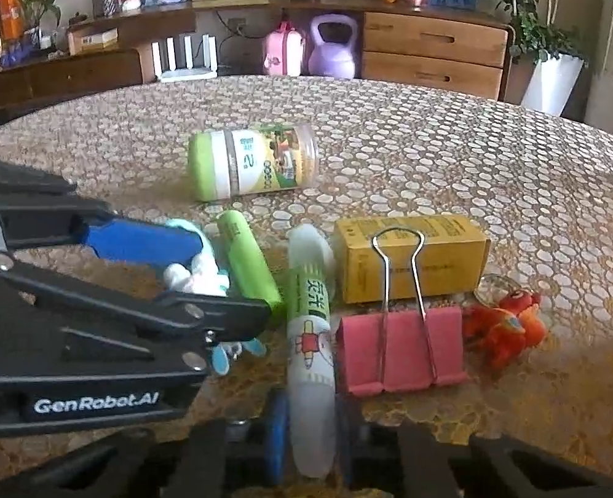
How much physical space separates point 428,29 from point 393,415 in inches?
59.05

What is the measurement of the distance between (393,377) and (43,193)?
0.157 meters

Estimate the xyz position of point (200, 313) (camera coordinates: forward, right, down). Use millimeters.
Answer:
(142, -34, 20)

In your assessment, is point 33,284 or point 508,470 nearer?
point 508,470

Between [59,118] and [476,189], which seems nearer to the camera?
[476,189]

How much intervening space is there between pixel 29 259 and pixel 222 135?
5.76 inches

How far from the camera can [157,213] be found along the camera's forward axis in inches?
11.45

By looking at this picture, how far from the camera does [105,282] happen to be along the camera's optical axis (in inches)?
9.26

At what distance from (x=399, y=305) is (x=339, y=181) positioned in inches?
5.18

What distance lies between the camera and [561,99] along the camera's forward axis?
4.815ft

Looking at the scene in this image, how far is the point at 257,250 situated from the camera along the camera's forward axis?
0.232 metres

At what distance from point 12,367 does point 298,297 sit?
0.432 feet

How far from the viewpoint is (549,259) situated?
0.829ft

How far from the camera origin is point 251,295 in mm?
204

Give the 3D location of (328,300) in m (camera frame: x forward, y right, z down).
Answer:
(0.199, 0.009, 0.022)

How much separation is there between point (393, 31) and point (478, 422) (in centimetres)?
149.4

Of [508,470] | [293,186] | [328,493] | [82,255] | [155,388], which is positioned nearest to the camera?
[508,470]

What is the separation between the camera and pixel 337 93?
0.499m

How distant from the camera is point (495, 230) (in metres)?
0.277

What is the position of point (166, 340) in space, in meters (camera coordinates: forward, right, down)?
(0.125, -0.040, 0.026)

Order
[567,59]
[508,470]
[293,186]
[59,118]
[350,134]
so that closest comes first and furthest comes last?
1. [508,470]
2. [293,186]
3. [350,134]
4. [59,118]
5. [567,59]

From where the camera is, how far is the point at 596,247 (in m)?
0.265

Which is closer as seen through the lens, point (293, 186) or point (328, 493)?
point (328, 493)
